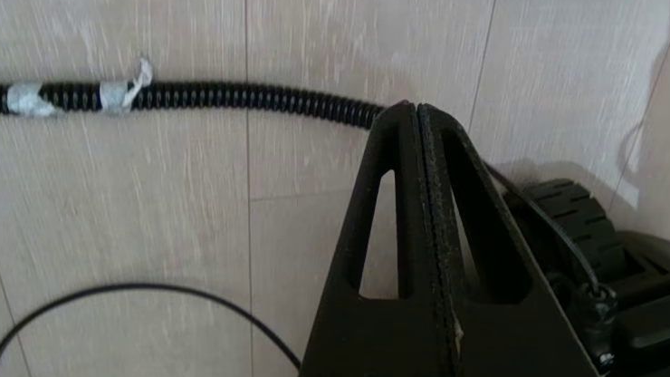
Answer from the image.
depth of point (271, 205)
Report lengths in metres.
Maybe 0.537 m.
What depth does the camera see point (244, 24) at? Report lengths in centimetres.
The depth is 43.9 cm.
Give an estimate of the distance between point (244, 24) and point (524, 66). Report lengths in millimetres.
254 mm
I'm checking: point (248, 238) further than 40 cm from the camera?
yes
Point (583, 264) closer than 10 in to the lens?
no
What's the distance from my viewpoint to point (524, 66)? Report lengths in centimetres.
52.1 cm.
